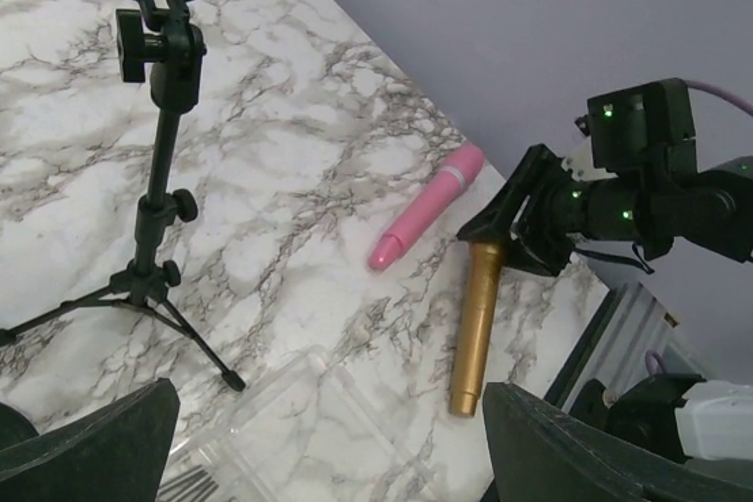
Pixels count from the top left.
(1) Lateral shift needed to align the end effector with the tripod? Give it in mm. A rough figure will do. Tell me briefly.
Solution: 71 mm left, approximately.
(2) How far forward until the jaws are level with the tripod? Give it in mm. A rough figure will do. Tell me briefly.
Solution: Around 157 mm forward.
